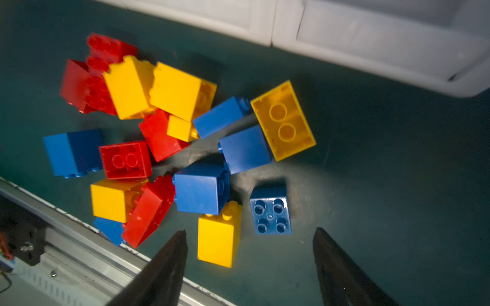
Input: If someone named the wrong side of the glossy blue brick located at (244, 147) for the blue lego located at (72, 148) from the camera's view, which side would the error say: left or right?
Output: Right.
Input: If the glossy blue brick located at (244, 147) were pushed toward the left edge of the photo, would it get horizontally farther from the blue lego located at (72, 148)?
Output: No.
